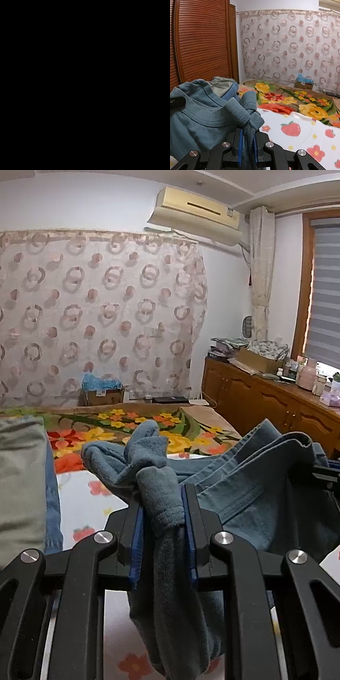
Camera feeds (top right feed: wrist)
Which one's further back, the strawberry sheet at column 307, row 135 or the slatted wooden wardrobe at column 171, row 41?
The slatted wooden wardrobe

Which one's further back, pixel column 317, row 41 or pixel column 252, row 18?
Pixel column 252, row 18

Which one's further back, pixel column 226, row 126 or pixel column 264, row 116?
Pixel column 264, row 116

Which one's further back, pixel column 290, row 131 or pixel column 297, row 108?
Pixel column 297, row 108

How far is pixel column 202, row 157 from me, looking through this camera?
0.063 m

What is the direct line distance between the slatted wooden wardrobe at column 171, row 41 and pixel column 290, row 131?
0.980 m

